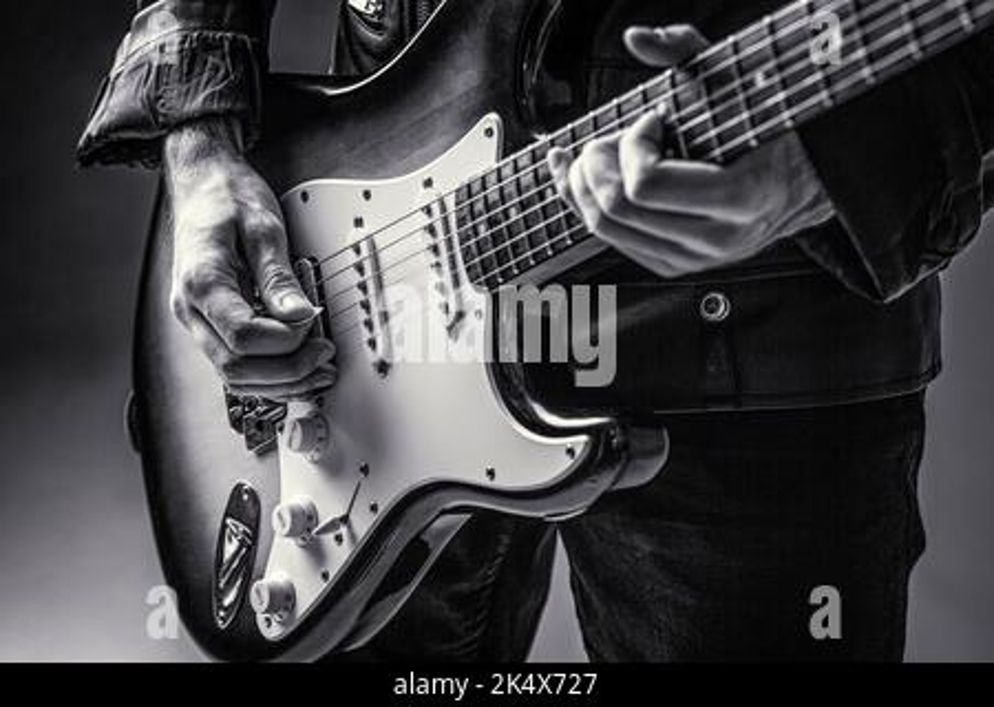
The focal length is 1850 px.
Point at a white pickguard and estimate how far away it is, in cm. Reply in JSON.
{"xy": [405, 398], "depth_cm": 105.2}
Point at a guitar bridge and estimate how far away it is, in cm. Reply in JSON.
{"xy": [255, 420], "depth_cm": 115.3}
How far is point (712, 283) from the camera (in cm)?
96.7
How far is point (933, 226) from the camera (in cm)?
88.3
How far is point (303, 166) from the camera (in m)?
1.136
